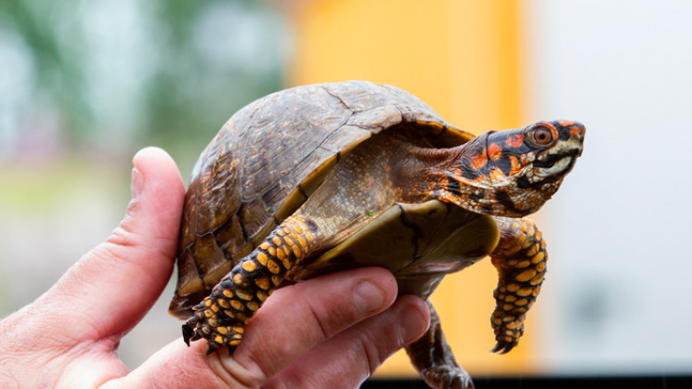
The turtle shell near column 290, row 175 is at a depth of 32.3 centimetres.
